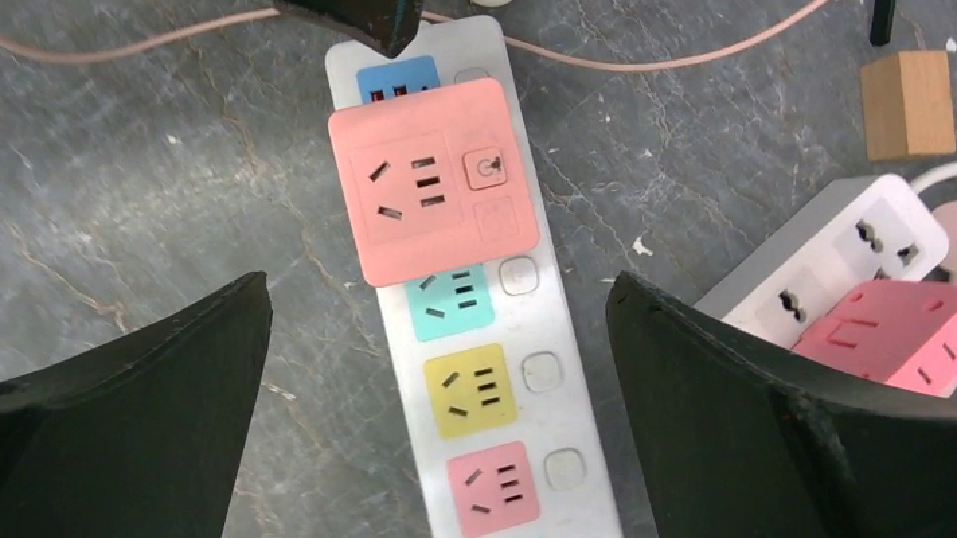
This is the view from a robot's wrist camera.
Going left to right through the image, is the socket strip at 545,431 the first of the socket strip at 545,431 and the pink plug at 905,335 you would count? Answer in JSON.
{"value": "yes"}
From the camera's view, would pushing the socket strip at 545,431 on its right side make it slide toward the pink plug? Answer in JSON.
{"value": "no"}
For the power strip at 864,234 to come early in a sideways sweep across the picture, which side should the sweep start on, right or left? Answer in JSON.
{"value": "right"}
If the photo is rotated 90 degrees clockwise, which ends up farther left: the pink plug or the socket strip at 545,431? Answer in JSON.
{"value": "the socket strip"}
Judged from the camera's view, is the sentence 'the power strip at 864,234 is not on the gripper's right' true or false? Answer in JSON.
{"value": "false"}
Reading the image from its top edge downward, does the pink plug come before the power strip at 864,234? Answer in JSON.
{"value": "no"}
